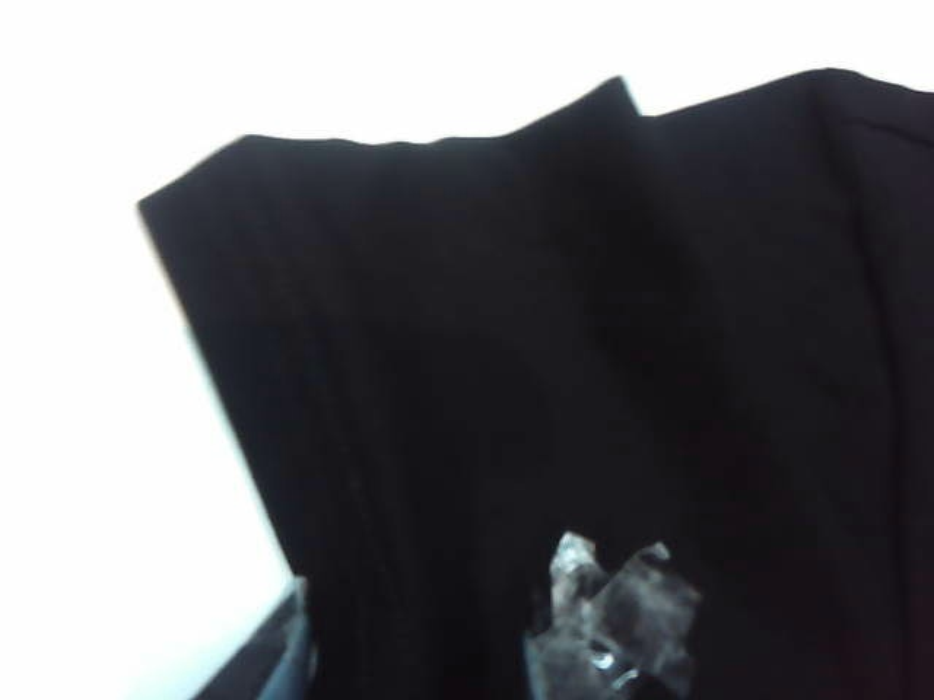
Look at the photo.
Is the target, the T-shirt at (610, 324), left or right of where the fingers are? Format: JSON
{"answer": "right"}
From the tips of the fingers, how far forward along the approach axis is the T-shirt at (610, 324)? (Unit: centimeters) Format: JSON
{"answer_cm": 5.6}
